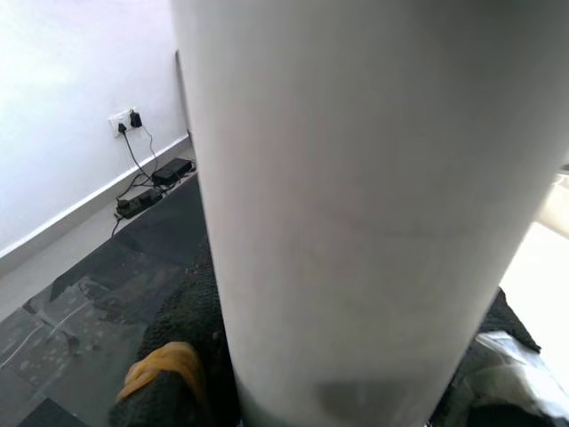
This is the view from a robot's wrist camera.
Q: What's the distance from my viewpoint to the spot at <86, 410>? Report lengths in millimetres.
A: 262 mm
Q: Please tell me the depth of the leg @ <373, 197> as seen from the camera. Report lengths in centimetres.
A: 5.5 cm
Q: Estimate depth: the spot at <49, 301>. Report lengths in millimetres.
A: 326 mm
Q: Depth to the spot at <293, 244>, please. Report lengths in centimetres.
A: 5.7 cm
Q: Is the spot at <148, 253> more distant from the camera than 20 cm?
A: Yes
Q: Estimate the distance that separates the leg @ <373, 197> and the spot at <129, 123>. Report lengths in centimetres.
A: 171.3 cm
